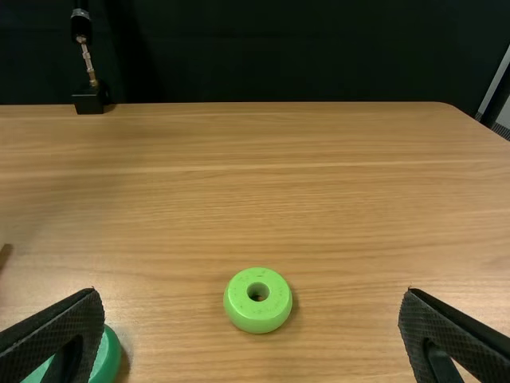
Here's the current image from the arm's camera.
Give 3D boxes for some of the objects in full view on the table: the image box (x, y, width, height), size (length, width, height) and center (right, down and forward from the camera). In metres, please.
- teal green round object: [224, 267, 68, 67], [0.050, 0.049, 0.022], [0.001, 0.088, 0.242] m

